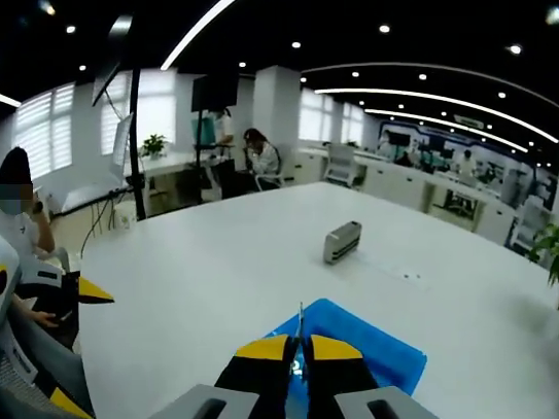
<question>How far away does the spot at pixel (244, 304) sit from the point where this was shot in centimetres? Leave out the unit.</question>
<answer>33</answer>
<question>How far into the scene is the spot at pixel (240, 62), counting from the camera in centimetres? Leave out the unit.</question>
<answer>357</answer>
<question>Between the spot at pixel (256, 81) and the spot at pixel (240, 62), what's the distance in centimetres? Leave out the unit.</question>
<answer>58</answer>
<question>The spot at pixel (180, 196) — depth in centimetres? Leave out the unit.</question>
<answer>261</answer>
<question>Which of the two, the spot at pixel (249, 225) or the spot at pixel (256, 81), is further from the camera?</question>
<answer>spot at pixel (256, 81)</answer>
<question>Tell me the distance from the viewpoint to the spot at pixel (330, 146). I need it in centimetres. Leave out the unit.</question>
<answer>303</answer>
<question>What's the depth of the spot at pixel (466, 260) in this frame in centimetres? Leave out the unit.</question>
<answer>45</answer>
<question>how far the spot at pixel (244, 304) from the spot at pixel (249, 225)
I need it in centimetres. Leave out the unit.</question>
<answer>31</answer>
